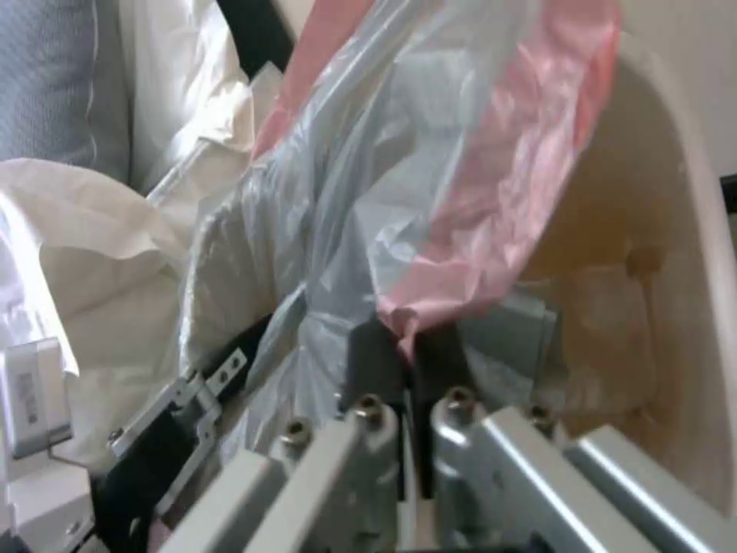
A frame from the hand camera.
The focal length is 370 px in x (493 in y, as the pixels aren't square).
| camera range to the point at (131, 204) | 40.9 centimetres |
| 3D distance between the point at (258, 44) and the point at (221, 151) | 20.8 centimetres |
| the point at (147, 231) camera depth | 40.4 centimetres |
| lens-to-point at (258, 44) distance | 69.8 centimetres |
